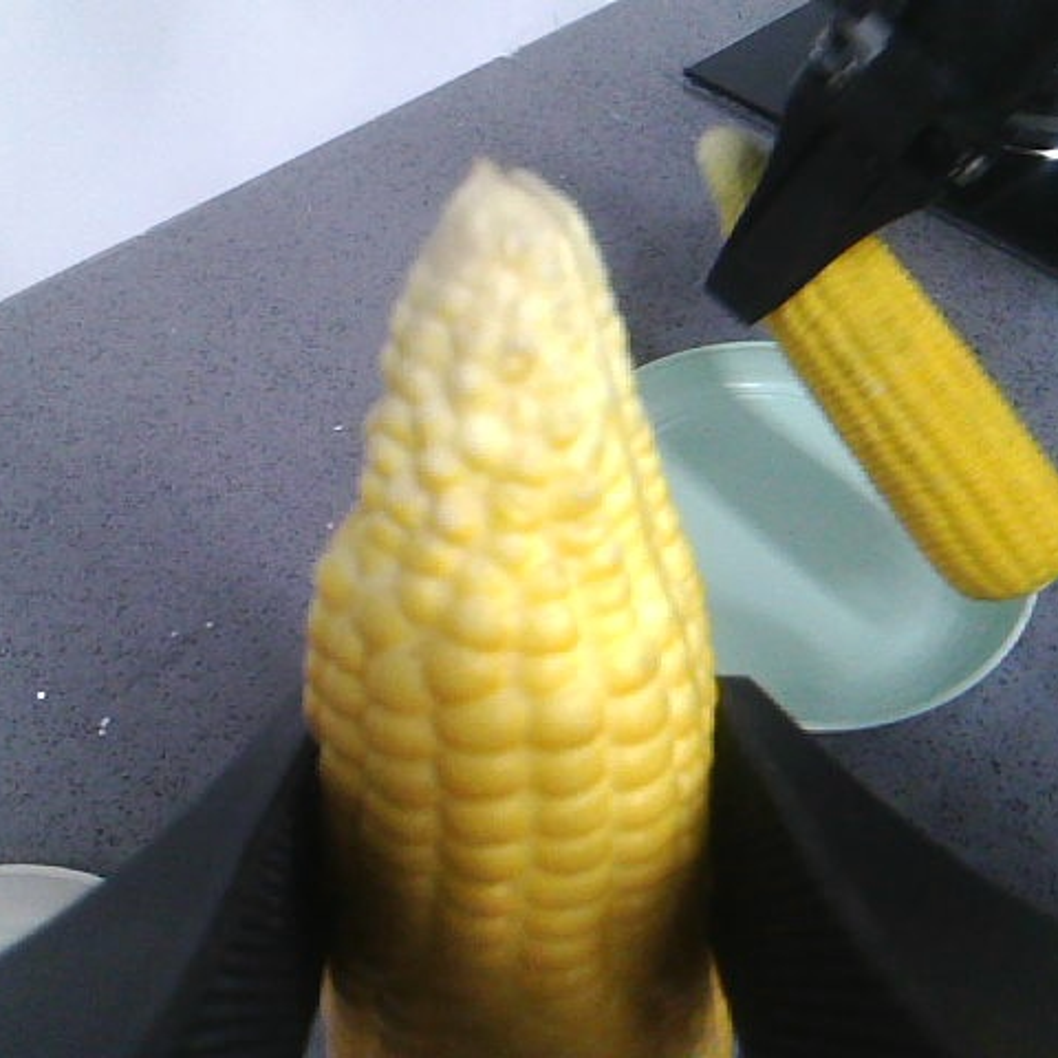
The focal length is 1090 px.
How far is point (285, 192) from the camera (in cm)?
62.2
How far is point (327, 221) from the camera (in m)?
0.606
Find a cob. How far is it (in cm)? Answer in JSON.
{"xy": [942, 441], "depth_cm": 28.8}
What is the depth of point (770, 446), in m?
0.483
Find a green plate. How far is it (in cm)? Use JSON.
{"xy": [829, 605], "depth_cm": 42.9}
